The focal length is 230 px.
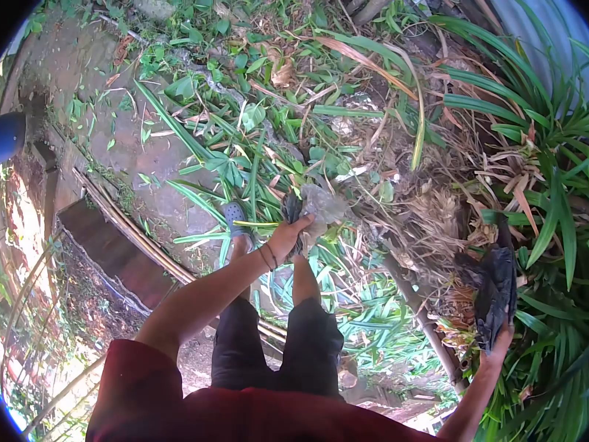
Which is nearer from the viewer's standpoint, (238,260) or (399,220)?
(238,260)

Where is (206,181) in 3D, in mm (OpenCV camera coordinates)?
(-434, -194, 1045)

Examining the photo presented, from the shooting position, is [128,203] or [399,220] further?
[128,203]

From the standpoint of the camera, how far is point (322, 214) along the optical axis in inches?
19.83

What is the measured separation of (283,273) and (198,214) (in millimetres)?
570

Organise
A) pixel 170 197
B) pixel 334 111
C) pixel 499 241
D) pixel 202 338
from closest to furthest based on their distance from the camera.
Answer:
pixel 499 241
pixel 334 111
pixel 170 197
pixel 202 338

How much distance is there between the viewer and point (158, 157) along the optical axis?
102.0 cm

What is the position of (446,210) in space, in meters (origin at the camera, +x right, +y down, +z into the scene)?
(0.498, -0.037, 0.621)

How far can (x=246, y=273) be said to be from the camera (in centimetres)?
39.8

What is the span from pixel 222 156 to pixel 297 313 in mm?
733

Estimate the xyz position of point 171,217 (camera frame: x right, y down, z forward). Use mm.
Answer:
(-693, -21, 1144)

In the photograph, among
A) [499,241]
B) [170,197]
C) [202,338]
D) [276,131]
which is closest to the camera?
[499,241]

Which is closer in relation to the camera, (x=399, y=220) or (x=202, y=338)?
(x=399, y=220)

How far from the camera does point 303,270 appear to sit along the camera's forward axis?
0.879 meters

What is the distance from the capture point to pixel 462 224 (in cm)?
64.1

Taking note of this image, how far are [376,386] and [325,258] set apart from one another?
6.172 feet

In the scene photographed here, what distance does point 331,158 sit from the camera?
76.3 centimetres

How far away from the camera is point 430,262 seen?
76.9 cm

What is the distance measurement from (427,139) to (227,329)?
0.983 metres

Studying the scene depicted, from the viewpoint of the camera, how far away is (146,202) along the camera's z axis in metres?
1.120

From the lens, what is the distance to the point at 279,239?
1.480ft

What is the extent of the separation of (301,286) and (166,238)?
88.5 centimetres

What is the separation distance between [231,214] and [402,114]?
0.854 m
